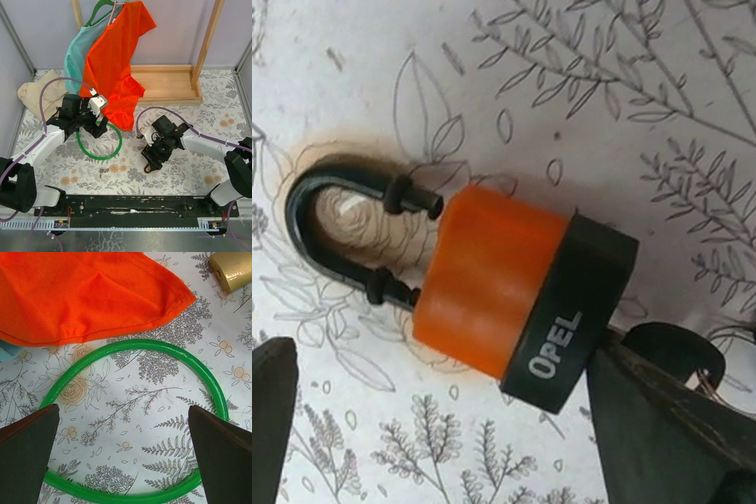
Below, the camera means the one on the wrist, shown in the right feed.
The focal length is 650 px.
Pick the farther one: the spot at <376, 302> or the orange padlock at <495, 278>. The more distant is the spot at <376, 302>.
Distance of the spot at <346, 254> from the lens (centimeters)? Roughly 17.2 centimeters from the viewpoint.
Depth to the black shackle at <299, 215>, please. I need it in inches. Around 6.6 inches.
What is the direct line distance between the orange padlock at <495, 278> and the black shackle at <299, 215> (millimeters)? About 59 millimeters.
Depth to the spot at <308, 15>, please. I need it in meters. Its depth is about 0.147 meters.
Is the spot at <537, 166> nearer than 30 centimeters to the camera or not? yes
